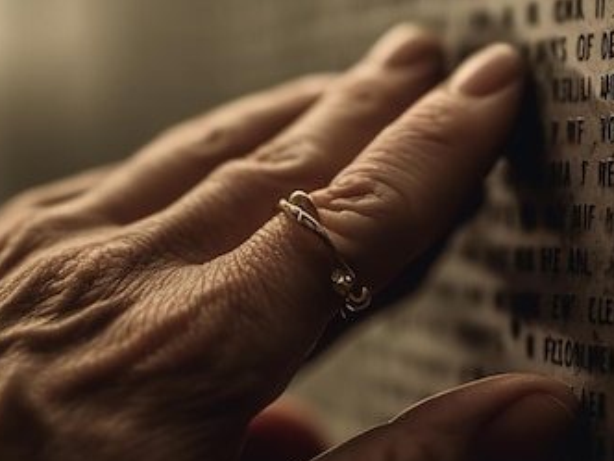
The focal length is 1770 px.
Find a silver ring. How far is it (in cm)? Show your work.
Pixel: (343, 271)
Edge pixels: (293, 193), (363, 308)
Span in the image = √((363 − 293)² + (308 − 193)²) = 135 px
True span ≈ 2.0 cm
Distance = focal length × true span ÷ span in the image = 1770 × 2.0 ÷ 135 = 26.2 cm
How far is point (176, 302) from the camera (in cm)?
26.1
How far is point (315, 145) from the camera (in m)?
0.299
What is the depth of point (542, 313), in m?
0.268
